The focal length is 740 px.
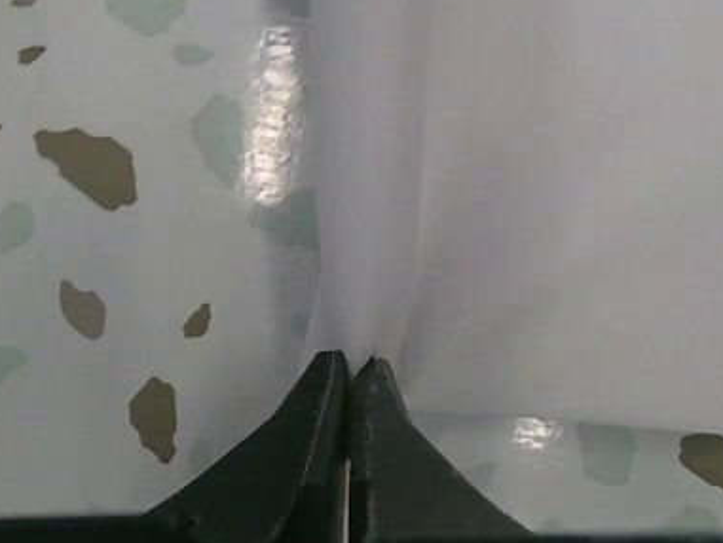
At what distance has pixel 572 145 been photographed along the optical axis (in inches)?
6.68

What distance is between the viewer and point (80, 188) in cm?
16.6

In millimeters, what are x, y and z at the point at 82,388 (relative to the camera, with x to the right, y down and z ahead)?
(-62, 26, 169)

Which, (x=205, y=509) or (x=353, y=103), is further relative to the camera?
(x=353, y=103)

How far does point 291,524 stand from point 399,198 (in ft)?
0.349

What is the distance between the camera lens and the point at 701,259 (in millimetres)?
175

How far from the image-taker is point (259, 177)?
0.553 feet

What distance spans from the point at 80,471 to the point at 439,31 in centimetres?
12.9

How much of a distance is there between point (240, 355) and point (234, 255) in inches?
0.90

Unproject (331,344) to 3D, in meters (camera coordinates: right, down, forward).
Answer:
(-0.007, 0.016, 0.170)

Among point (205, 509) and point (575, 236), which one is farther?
point (575, 236)

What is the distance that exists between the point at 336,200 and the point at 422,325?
35 millimetres

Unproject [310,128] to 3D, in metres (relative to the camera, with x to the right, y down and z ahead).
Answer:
(-0.012, -0.033, 0.169)

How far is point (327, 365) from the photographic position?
0.445 feet

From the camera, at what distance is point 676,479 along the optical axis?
179mm

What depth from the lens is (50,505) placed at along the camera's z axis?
170 mm

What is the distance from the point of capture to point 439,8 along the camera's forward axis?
0.546 feet

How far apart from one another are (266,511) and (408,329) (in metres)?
0.097

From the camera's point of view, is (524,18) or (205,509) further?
(524,18)

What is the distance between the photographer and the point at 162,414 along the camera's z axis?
0.559 ft

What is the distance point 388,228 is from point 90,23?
0.080 m
